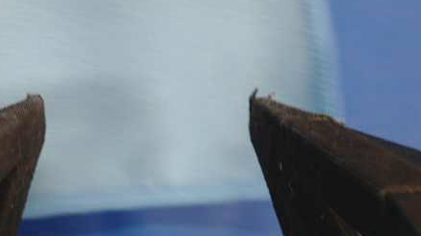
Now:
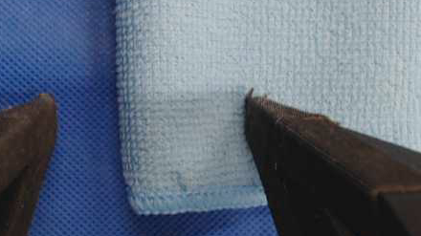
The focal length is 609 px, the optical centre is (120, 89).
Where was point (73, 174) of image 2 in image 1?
out of view
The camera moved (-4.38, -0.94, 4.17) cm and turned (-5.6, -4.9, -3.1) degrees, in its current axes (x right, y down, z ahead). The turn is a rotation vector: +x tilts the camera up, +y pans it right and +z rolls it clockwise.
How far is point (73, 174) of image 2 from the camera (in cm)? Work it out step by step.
Same point in image 1: out of view, so can't triangulate
Estimated depth ≈ 15.5 cm
